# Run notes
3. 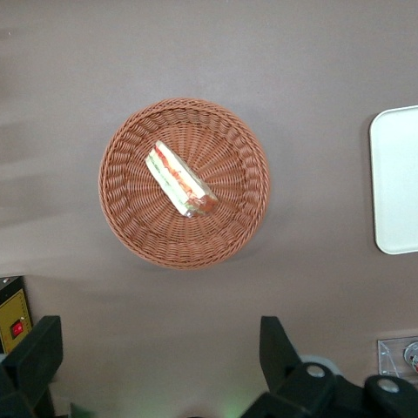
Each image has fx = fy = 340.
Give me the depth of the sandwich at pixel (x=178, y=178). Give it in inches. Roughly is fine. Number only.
21
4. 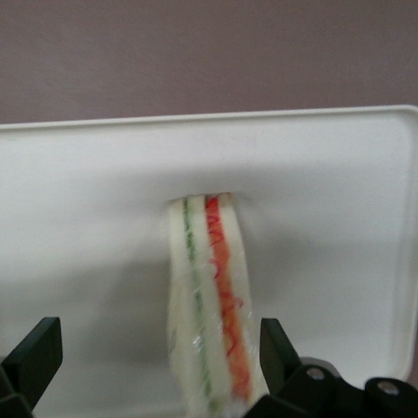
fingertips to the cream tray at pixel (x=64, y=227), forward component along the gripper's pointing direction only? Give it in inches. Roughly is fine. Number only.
4
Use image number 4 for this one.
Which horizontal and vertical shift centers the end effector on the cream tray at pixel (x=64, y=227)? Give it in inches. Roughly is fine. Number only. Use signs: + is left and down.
[+3, -1]
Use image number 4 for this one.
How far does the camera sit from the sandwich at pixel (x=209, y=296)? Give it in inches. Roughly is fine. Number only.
8
